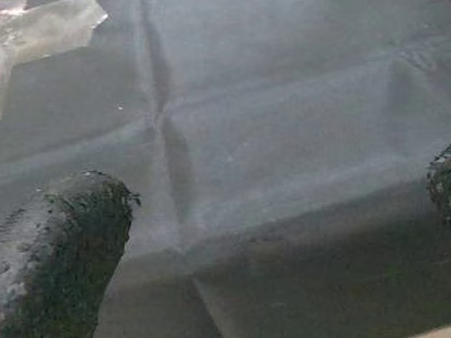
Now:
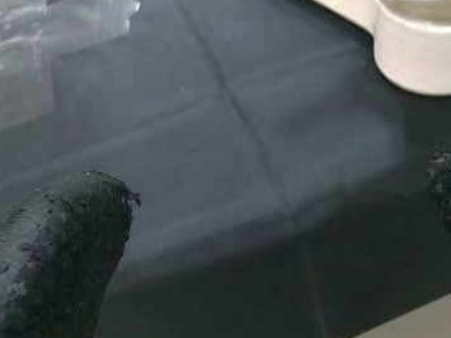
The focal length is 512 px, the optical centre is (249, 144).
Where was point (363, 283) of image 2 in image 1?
[272, 326]
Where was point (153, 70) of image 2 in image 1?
[100, 86]
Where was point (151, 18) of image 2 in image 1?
[114, 29]
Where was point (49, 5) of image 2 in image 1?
[26, 10]
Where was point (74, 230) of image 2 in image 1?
on the gripper
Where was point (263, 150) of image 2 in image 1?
[178, 181]
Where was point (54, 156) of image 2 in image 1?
out of view
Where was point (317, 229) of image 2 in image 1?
[211, 272]
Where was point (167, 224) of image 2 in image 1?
hidden
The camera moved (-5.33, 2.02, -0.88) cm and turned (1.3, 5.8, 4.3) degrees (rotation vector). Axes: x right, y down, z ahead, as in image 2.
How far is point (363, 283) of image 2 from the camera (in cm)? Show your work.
Same point in image 1: (272, 326)
Lens distortion: small
Without the rotation = (272, 326) rotated by (-1.3, -5.8, -4.3) degrees = (234, 339)
Parallax in x = 234 - 363 = -129 px
Pixels from centre = 234 - 249 = -15 px
Depth = (focal length * move right - pixels from centre * move ahead) / parallax = (512 * (-5.33) - (-15) * (-0.88)) / (-129) = (-2728.96 - 13.2) / (-129) = -2742.16 / (-129) = 21.3 cm
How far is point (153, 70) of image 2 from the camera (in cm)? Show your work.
Same point in image 1: (100, 86)
Lens distortion: small
Without the rotation = (100, 86) rotated by (-1.3, -5.8, -4.3) degrees = (39, 110)
Parallax in x = 39 - 153 = -114 px
Pixels from centre = 39 - 249 = -210 px
Depth = (focal length * move right - pixels from centre * move ahead) / parallax = (512 * (-5.33) - (-210) * (-0.88)) / (-114) = (-2728.96 - 184.8) / (-114) = -2913.76 / (-114) = 25.6 cm
